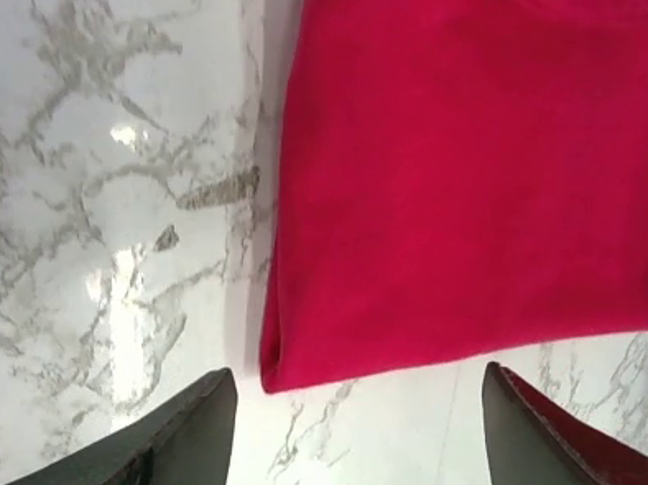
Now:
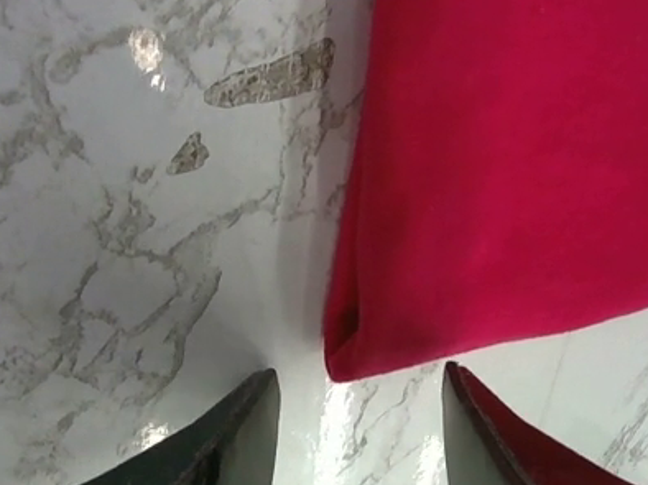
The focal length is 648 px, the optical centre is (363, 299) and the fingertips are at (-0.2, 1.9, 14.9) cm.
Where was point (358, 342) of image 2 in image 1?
[283, 367]
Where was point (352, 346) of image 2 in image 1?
[278, 370]
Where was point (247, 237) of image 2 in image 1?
[204, 293]
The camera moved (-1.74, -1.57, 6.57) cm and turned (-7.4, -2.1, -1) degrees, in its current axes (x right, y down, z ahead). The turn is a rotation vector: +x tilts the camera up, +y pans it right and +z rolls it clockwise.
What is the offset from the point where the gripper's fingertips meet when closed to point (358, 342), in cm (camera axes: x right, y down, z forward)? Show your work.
In image 1: (283, 367)
Lens distortion: small
With the camera's turn undone = (283, 367) rotated by (7.4, 2.1, 1) degrees = (307, 282)
Shift in y = 282 - 342 = -60 px
Pixels from centre = 282 - 299 = -17 px
Depth = (focal length · move down - pixels from centre · move ahead) / shift = (648 · (-1.57) - (-17) · 6.57) / (-60) = (-1017.36 - (-111.69)) / (-60) = -905.67 / (-60) = 15.1 cm
Right of the camera = (x - centre x) · depth / focal length = (358 - 363) · 15.1 / 648 = -0.1 cm
Down from the camera = (y - centre y) · depth / focal length = (342 - 299) · 15.1 / 648 = 1.0 cm
From the fingertips = (right, down, depth) - fingertips = (-0.1, 1.0, 15.1) - (-0.2, 1.9, 14.9) = (0.1, -0.9, 0.2) cm
Between the fingers? maybe
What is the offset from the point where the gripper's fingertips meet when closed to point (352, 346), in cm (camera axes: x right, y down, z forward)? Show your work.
In image 1: (278, 370)
Lens distortion: small
With the camera's turn undone = (278, 370) rotated by (7.4, 2.1, 1) degrees = (302, 285)
Shift in y = 285 - 346 = -61 px
Pixels from centre = 285 - 299 = -14 px
Depth = (focal length · move down - pixels from centre · move ahead) / shift = (648 · (-1.57) - (-14) · 6.57) / (-61) = (-1017.36 - (-91.98)) / (-61) = -925.38 / (-61) = 15.2 cm
Right of the camera = (x - centre x) · depth / focal length = (352 - 363) · 15.2 / 648 = -0.3 cm
Down from the camera = (y - centre y) · depth / focal length = (346 - 299) · 15.2 / 648 = 1.1 cm
From the fingertips = (right, down, depth) - fingertips = (-0.3, 1.1, 15.2) - (-0.2, 1.9, 14.9) = (-0.1, -0.8, 0.3) cm
Between the fingers? maybe
